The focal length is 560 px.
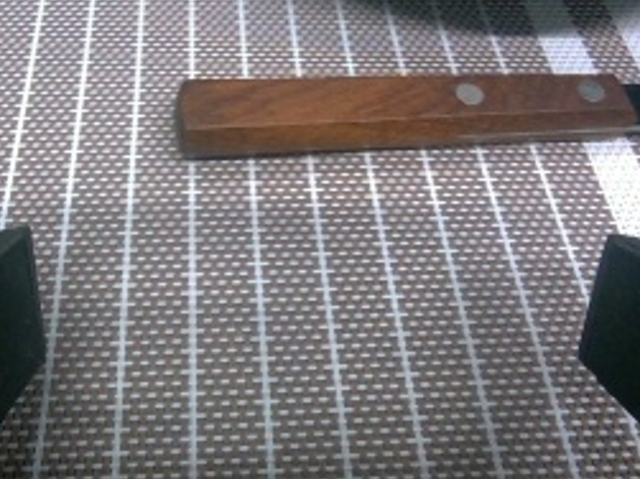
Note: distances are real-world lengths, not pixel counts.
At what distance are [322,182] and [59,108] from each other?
0.063m

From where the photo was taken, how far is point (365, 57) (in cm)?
14.0

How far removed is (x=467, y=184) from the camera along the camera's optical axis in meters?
0.125

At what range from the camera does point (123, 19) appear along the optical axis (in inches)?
5.40

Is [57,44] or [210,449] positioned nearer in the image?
[210,449]

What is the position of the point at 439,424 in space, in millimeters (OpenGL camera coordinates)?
(21, -32, -100)

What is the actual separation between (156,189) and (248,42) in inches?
1.91

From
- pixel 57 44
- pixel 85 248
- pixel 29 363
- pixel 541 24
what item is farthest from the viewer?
pixel 541 24

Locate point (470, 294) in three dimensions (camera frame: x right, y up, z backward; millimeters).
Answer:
(29, -11, -113)

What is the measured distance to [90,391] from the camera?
0.095 m

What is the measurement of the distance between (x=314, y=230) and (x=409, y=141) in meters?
0.028

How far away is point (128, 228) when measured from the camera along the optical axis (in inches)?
4.35

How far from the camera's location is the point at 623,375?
0.086m

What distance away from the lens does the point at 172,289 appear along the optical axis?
4.16 inches

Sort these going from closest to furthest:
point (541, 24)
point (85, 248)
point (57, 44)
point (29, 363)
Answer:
1. point (29, 363)
2. point (85, 248)
3. point (57, 44)
4. point (541, 24)

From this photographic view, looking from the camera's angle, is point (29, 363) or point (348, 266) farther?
point (348, 266)

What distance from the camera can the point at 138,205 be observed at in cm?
11.3

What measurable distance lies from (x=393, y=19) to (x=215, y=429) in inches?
4.39

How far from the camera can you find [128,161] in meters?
0.118

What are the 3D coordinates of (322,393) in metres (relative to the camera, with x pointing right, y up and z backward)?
(0.000, -0.028, -0.100)

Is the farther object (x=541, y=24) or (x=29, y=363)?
(x=541, y=24)
